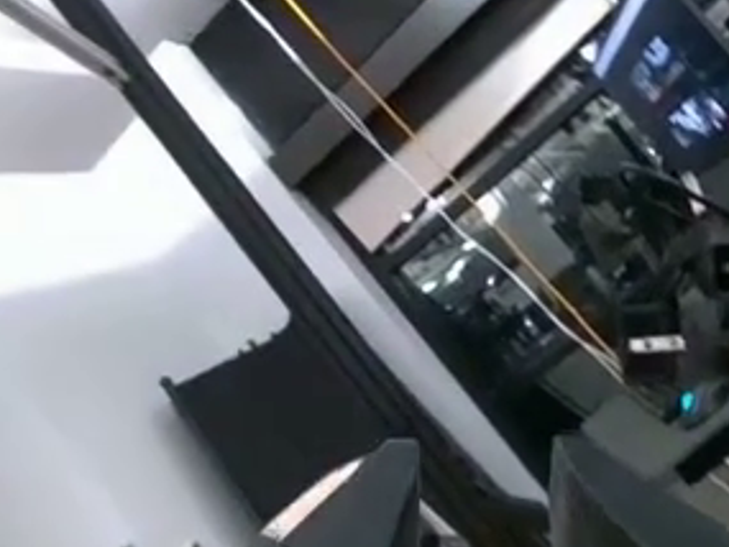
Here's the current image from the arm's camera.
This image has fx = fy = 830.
Point <367, 129> sits 393 cm from the camera.
Point <523, 192> sits 371 cm from the camera.
Point <477, 67> sits 376 cm from the camera.
Point <218, 346> sits 367 cm from the camera.
Point <515, 466> sits 375 cm from the camera.
